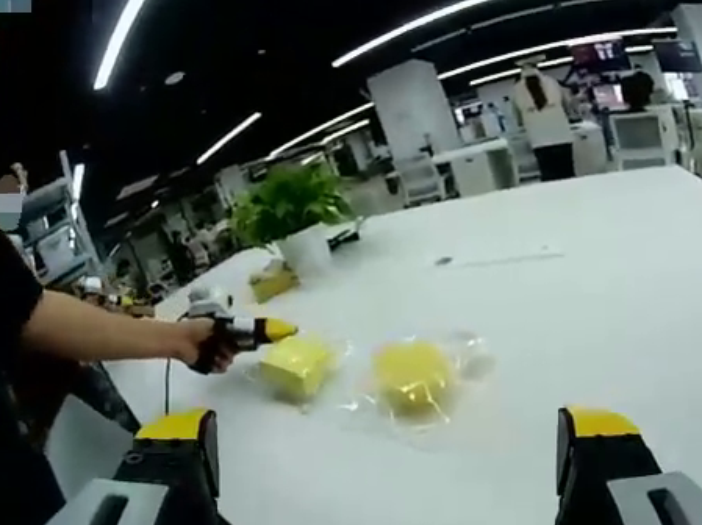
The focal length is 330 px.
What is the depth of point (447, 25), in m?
3.92
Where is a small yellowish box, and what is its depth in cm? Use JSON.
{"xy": [272, 278], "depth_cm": 84.9}
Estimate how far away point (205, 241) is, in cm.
487.0
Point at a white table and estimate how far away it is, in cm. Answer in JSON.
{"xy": [635, 307], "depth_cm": 32.0}
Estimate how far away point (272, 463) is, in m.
0.31
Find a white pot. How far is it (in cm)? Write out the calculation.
Position in the image: (307, 260)
Edges: (288, 263), (327, 246)
Apparent size = sqrt((327 - 288)**2 + (263 - 246)**2) = 43 px
Physical size ~ 12.1 cm
Distance from the camera = focal length * physical size / apparent size = 330 * 12.1 / 43 = 92.9 cm
